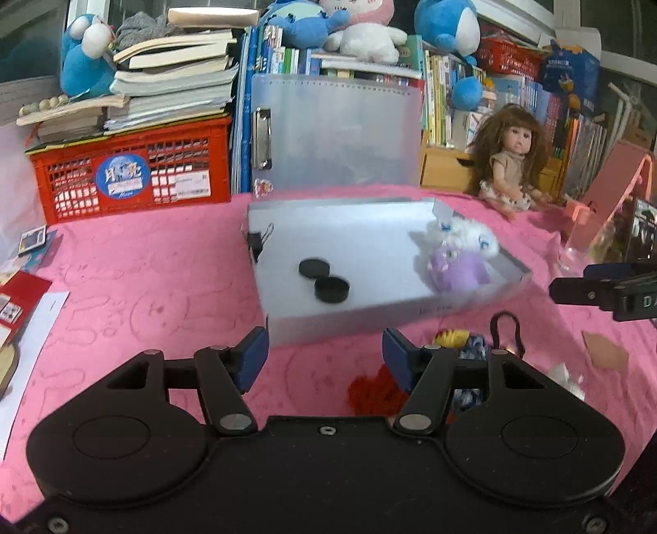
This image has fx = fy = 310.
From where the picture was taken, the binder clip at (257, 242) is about 30.9 centimetres away.
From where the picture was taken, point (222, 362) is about 9.3 centimetres away.
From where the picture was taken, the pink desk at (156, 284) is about 28.8 centimetres away.
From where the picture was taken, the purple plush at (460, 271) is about 29.2 centimetres away.
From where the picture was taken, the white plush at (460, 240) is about 32.5 centimetres away.
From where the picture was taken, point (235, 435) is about 5.5 centimetres away.
